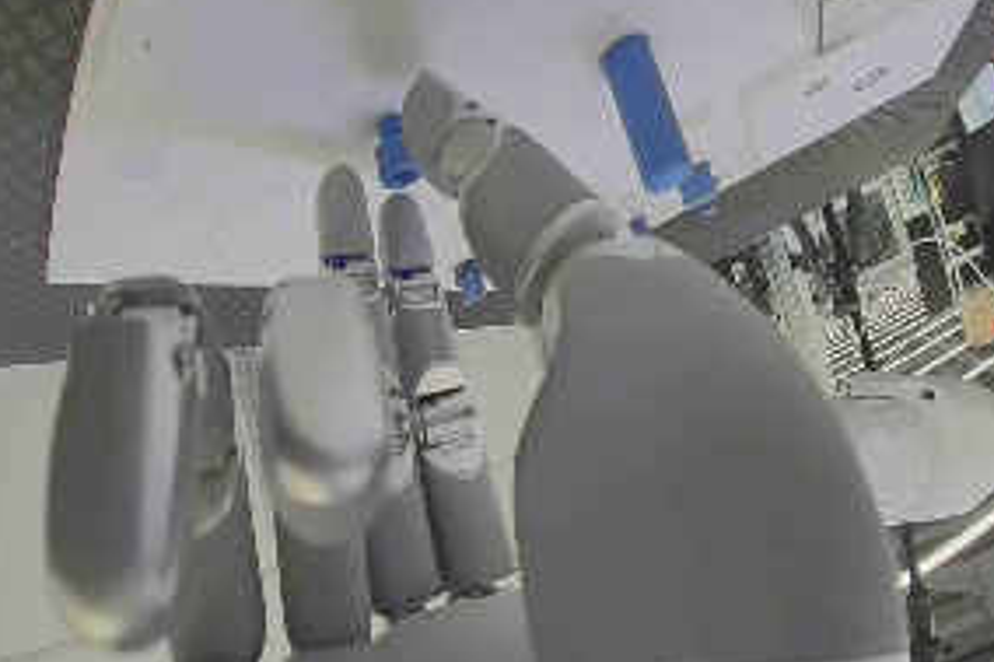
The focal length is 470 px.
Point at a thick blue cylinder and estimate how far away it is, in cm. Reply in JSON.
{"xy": [631, 71], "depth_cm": 13.3}
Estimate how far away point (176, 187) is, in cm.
13.3
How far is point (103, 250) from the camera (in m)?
0.14
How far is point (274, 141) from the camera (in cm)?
13.7
